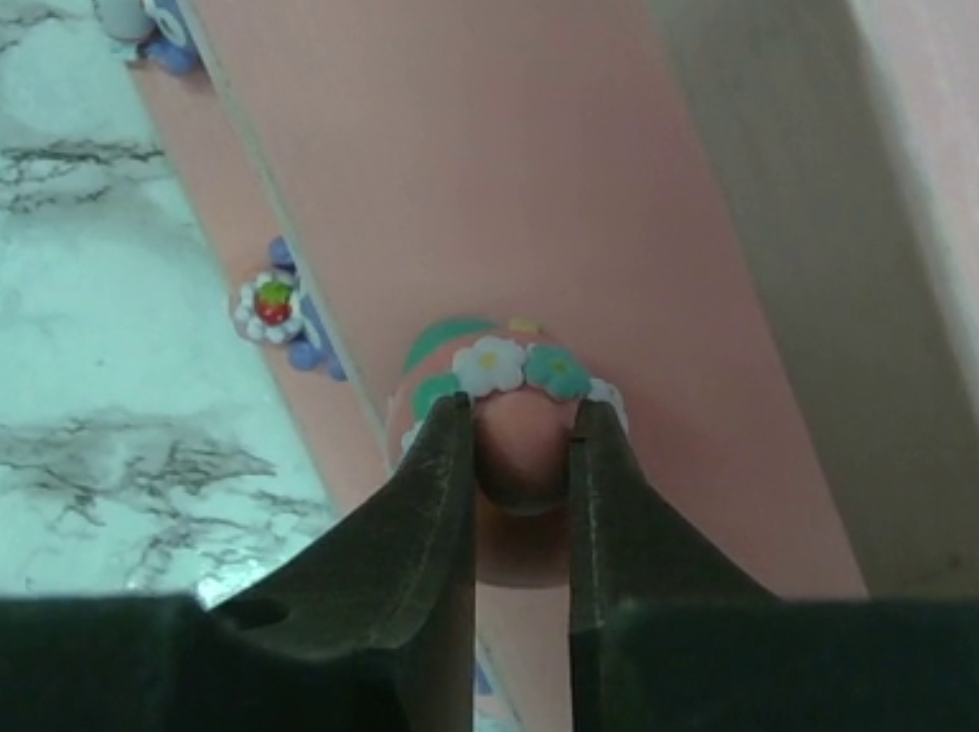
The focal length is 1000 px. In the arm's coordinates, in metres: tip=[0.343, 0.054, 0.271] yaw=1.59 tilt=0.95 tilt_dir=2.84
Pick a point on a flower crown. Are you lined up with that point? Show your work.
Flower crown: at (517, 364)
Spot straight below the gripper: (533, 419)
Gap right in the picture ~ 0.000 m
Gap up in the picture ~ 0.008 m
Picture right, in the arm's axes = (cos(yaw), sin(yaw)) = (cos(1.59), sin(1.59)) = (-0.019, 1.000)
Picture up, in the arm's axes = (-sin(yaw), cos(yaw)) = (-1.000, -0.019)
Move = gap right * picture right + gap up * picture up = 0.000 * (-0.019, 1.000) + 0.008 * (-1.000, -0.019) = (-0.008, 0.000) m
Target = tip + move = (0.343, 0.054) + (-0.008, 0.000) = (0.335, 0.054) m
Length of the move = sqrt((-0.008)**2 + 0.000**2) = 0.008 m
Lined up (within 0.02 m)? 0.008 < 0.02, so yes
